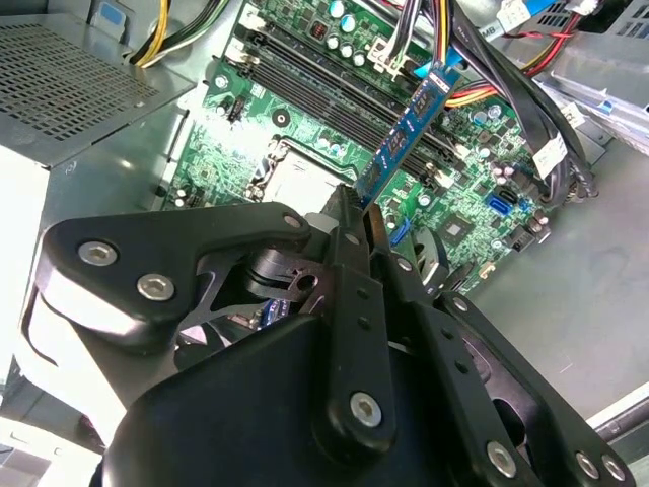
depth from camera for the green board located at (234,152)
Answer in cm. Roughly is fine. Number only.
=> 28
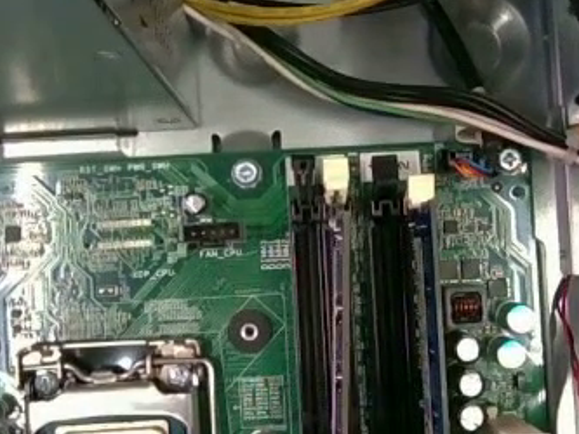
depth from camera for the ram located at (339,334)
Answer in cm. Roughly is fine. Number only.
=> 18
